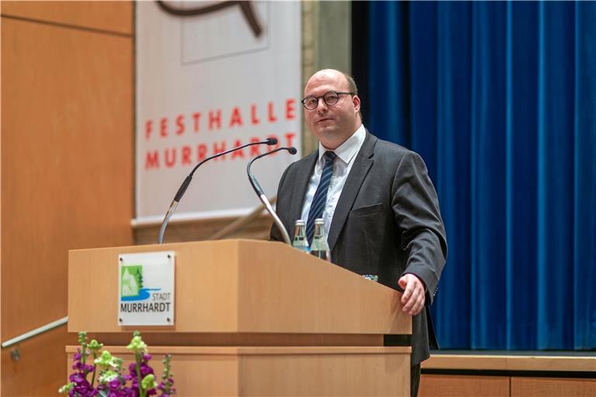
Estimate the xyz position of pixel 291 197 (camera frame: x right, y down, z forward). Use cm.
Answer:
(-2, 0, 594)

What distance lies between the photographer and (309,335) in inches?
173

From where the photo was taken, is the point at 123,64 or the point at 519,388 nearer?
the point at 519,388

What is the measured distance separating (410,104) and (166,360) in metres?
6.07

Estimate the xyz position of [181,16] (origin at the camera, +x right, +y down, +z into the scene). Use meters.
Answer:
(-0.76, -1.19, 11.75)

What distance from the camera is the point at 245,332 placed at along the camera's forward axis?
4043 millimetres

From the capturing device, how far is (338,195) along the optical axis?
561cm

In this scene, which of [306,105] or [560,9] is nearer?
[306,105]

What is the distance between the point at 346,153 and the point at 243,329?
1836 mm

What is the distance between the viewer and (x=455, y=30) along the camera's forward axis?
9711 millimetres

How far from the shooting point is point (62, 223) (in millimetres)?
11312

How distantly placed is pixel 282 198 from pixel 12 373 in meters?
4.94

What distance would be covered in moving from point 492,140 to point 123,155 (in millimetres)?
3452

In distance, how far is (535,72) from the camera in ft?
30.1

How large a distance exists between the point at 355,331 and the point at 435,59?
543 centimetres

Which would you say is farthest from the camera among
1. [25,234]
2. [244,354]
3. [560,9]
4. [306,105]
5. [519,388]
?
[25,234]

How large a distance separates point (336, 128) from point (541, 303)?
3.40 metres

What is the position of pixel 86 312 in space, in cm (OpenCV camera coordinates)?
(-54, 29, 464)

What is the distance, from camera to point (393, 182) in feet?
17.8

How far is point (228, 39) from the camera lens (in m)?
11.2

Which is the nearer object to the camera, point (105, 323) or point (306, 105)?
point (105, 323)

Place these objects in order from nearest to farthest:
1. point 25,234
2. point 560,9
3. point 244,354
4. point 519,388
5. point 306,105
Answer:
point 244,354 < point 306,105 < point 519,388 < point 560,9 < point 25,234

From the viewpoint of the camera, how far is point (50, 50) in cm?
1141
